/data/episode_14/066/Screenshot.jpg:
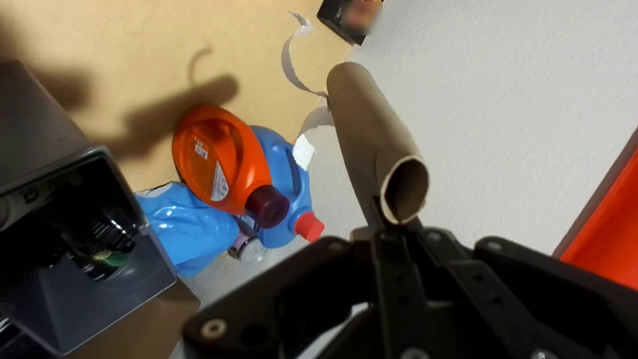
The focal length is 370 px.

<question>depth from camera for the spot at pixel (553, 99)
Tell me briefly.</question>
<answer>Roughly 28.5 inches.</answer>
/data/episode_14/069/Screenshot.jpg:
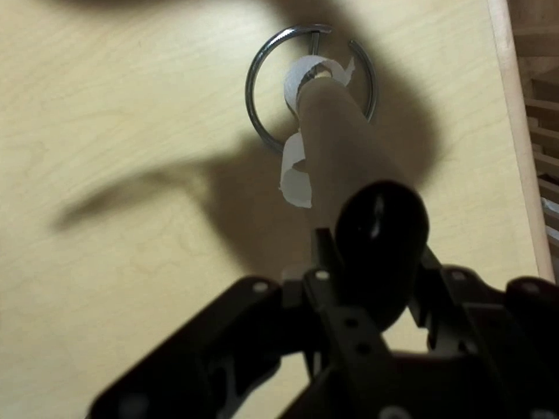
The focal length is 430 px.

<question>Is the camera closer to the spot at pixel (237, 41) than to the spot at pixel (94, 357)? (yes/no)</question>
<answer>yes</answer>
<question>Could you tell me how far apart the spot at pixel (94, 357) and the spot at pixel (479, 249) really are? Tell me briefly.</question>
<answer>20.2 inches or so.</answer>
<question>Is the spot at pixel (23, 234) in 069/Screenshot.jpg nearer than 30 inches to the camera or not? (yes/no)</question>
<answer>yes</answer>
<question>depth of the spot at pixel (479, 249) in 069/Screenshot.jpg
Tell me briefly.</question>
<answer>Depth: 20.5 inches.</answer>
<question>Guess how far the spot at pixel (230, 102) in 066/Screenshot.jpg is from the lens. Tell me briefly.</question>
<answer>It's 33.1 inches away.</answer>
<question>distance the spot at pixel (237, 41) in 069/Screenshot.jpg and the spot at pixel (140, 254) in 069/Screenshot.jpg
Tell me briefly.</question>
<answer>Approximately 10.5 inches.</answer>
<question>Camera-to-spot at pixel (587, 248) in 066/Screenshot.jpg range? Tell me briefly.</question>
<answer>Looks like 26.2 inches.</answer>
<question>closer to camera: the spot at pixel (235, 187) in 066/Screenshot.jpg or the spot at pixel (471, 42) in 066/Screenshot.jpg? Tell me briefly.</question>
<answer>the spot at pixel (235, 187) in 066/Screenshot.jpg</answer>
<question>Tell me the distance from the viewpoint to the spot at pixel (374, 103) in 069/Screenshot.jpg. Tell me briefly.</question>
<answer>Around 17.2 inches.</answer>
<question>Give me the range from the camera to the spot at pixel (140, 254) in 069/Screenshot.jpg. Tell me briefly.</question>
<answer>Looks like 20.0 inches.</answer>
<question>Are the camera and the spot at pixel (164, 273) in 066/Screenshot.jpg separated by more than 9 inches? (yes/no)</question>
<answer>yes</answer>
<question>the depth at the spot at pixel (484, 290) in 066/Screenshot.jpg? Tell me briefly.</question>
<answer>Estimated at 3.6 inches.</answer>
